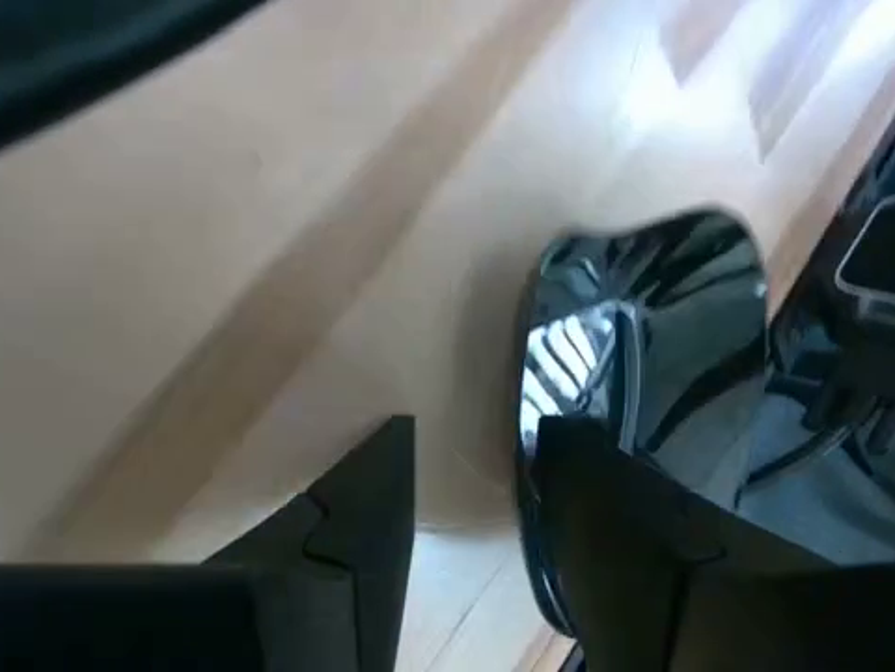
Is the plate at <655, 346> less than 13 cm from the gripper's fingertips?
Yes
